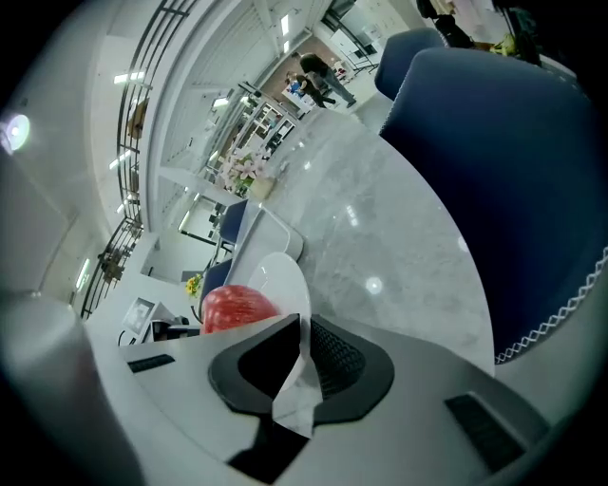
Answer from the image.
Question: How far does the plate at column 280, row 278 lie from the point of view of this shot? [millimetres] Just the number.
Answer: 143

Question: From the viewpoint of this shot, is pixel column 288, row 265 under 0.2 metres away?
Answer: Yep

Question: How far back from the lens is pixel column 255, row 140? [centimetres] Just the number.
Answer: 203.0

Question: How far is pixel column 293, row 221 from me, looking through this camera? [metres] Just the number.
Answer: 0.296

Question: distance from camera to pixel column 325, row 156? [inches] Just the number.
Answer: 11.8

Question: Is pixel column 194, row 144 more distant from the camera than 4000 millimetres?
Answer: Nope

